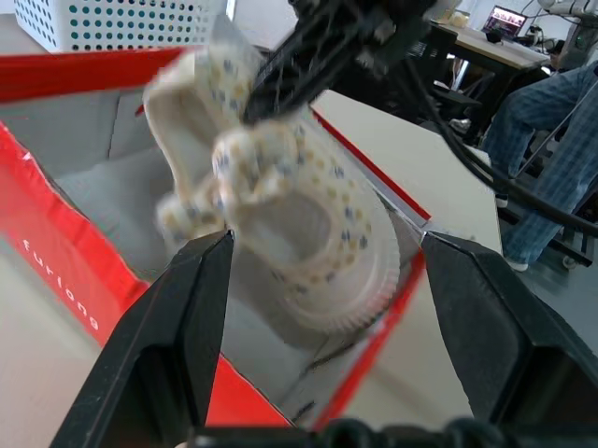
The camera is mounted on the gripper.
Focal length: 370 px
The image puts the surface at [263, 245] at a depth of 0.187 meters.
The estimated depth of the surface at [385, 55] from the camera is 0.154 meters.
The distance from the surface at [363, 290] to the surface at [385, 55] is 0.115 meters.
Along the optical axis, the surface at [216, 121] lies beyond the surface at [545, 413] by 0.117 meters.
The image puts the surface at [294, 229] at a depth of 0.188 meters.
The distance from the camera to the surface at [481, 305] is 0.072 meters.
